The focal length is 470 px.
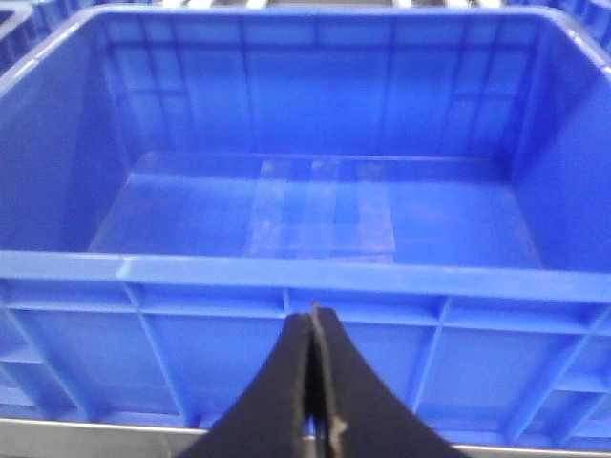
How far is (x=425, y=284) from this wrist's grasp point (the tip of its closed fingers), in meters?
0.084

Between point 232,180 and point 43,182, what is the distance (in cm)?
18.6

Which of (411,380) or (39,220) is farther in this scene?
(39,220)

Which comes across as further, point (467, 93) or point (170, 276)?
point (467, 93)

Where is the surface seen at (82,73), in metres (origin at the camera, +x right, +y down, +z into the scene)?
(-0.193, -0.127, 0.417)

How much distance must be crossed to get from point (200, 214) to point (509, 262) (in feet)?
0.952

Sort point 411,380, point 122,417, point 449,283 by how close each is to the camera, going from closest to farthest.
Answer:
1. point 449,283
2. point 411,380
3. point 122,417

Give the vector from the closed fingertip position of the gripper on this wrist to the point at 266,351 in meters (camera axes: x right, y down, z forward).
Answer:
(-0.021, 0.036, 0.123)

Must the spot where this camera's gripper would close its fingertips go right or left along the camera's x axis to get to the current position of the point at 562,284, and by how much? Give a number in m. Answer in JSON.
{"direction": "right", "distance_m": 0.099}

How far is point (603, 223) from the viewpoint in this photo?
1.057 ft

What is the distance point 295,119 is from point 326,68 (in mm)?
65

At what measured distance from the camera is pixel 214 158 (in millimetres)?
530

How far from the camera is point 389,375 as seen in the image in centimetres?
24.6

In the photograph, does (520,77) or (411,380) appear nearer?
(411,380)

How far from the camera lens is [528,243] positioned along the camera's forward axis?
429 mm

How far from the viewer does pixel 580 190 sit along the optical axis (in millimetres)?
351

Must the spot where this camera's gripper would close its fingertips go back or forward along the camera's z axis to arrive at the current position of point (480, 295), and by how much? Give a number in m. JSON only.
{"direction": "forward", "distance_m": 0.067}

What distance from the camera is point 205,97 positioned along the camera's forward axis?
0.488m

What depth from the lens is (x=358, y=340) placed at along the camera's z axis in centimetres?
22.5

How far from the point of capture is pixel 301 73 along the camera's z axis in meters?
0.464

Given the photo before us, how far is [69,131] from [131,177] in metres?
0.115

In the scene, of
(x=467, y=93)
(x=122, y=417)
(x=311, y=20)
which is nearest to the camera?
(x=122, y=417)

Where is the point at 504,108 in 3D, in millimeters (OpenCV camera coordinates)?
(203, -111, 477)

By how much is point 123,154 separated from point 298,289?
1.197ft

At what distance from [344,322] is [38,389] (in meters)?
0.194

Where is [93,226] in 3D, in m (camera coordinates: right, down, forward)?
(-0.193, 0.008, 0.436)

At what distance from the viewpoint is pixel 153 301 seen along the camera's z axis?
21.2cm
